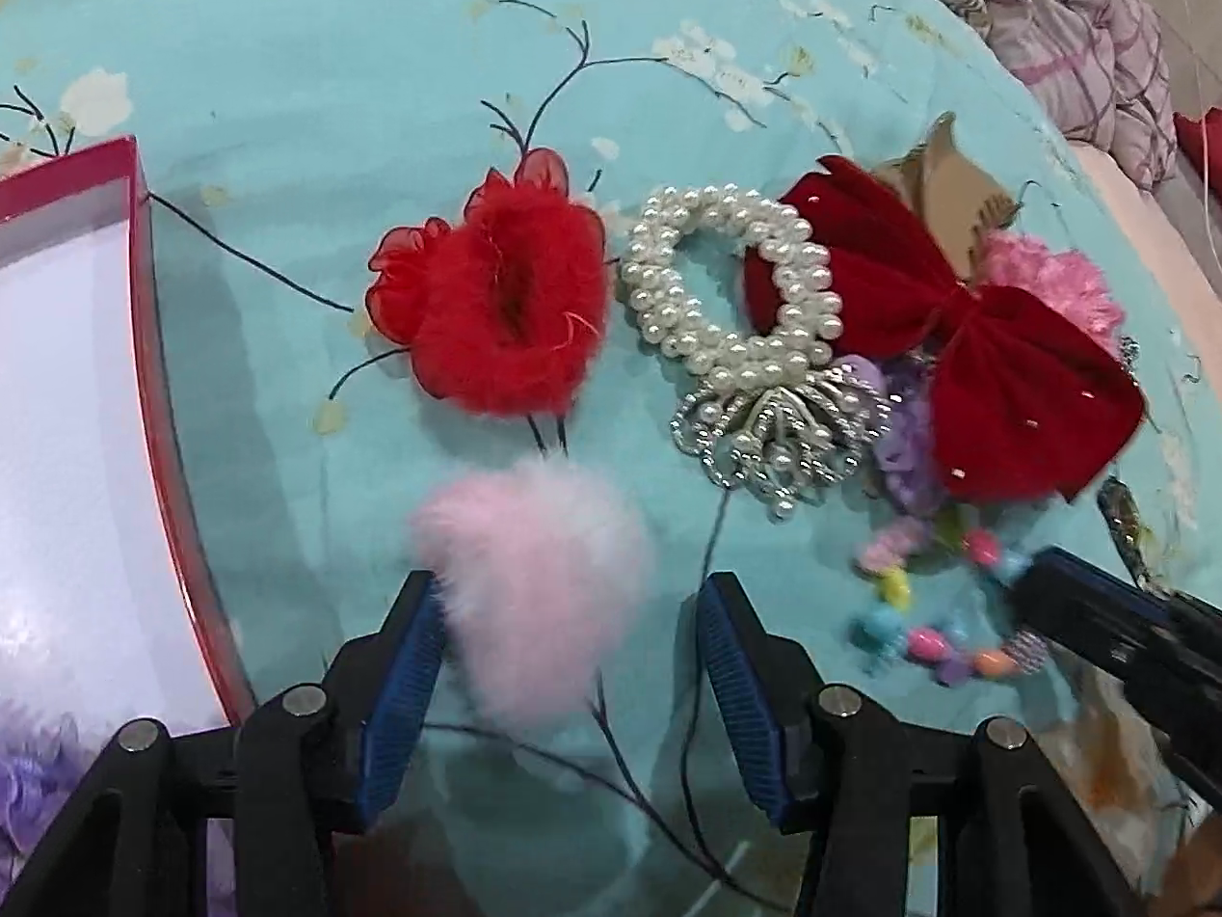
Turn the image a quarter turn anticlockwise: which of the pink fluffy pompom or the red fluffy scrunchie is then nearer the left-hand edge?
the red fluffy scrunchie
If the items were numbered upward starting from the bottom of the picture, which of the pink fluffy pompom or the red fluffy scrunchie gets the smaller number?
the pink fluffy pompom
